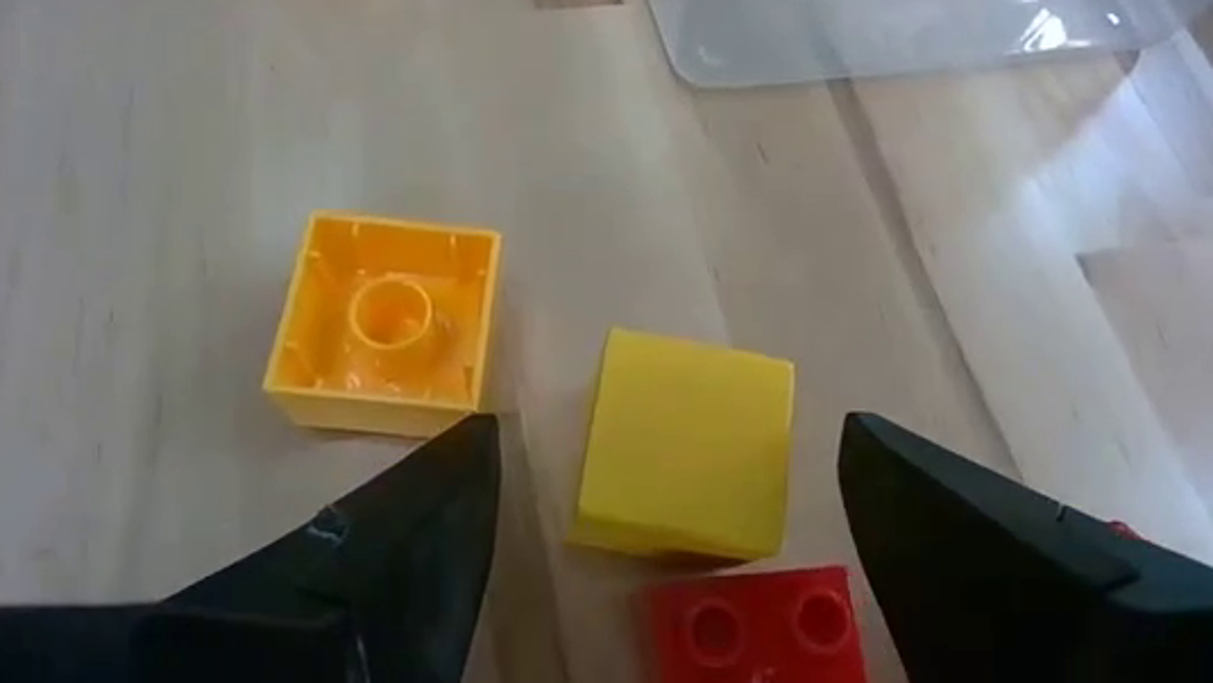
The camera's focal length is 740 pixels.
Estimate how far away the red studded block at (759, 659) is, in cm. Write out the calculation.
Physical size ≈ 3.1 cm
Edge pixels: (650, 669), (860, 651)
Apparent size = √((860 - 650)² + (669 - 651)²) = 211 px
Distance from the camera = focal length × physical size / apparent size = 740 × 3.1 / 211 = 10.9 cm
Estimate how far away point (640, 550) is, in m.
0.120
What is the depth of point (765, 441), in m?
0.110
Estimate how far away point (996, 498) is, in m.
0.077
